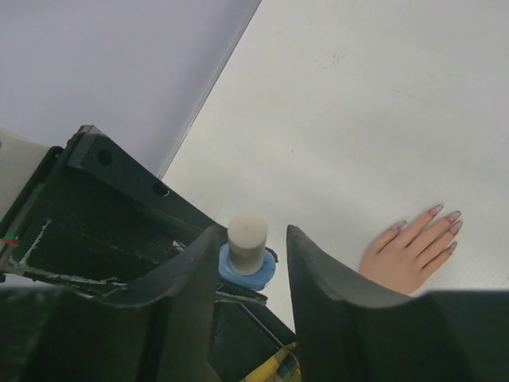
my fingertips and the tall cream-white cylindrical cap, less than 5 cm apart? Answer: yes
